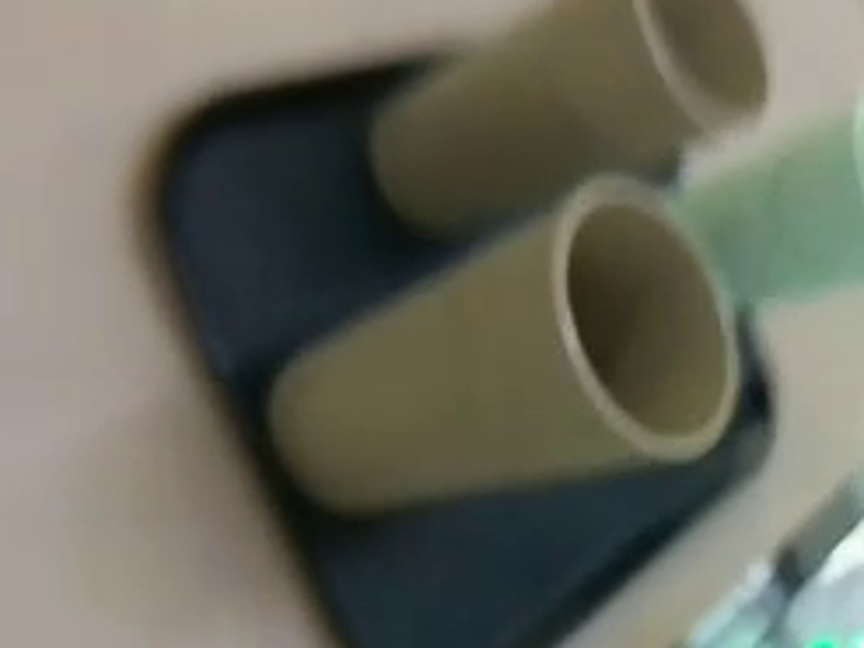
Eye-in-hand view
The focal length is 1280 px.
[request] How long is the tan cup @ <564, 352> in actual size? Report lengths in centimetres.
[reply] I make the tan cup @ <564, 352> about 16.3 centimetres.
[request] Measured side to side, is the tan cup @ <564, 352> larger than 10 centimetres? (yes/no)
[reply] no
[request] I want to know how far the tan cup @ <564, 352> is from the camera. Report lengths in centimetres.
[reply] Roughly 36.5 centimetres.
